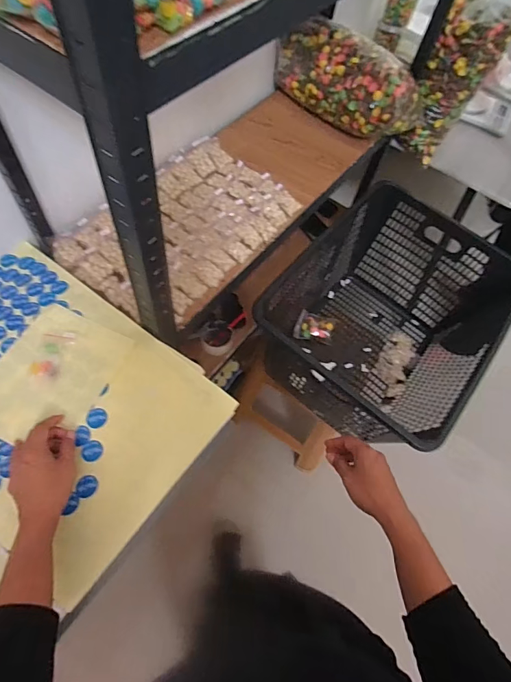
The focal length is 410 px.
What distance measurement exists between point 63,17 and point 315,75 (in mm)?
782

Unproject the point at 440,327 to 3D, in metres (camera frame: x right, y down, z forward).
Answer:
(0.507, -0.040, 1.138)

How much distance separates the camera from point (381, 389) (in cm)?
106.6

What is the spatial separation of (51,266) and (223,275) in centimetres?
29.6

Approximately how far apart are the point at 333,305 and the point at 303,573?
2.858 feet

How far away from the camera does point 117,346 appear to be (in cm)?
62.4

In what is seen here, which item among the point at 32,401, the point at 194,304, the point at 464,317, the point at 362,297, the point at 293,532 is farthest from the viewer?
the point at 293,532

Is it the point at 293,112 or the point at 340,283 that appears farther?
the point at 340,283

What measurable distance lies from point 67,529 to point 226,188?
660 mm

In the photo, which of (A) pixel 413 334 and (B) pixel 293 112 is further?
(A) pixel 413 334

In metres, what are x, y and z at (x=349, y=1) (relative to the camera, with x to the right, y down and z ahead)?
(0.264, -0.956, 1.113)

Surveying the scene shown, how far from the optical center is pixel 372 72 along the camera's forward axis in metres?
0.842

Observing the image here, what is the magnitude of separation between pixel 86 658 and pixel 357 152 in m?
1.024

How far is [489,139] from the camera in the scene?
1.140 metres

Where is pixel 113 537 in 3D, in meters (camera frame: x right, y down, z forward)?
(-0.182, 0.249, 0.524)

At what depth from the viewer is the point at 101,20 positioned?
0.841 feet

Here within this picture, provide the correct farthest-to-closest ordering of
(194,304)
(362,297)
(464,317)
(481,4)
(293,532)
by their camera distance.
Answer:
(293,532) > (362,297) > (464,317) > (481,4) > (194,304)

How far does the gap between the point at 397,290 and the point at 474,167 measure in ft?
1.257

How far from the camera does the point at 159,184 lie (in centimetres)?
79.0

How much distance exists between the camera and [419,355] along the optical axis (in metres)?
1.101

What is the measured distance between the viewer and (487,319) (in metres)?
1.035

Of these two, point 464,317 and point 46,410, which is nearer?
point 46,410

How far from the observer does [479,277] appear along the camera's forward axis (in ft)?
3.320
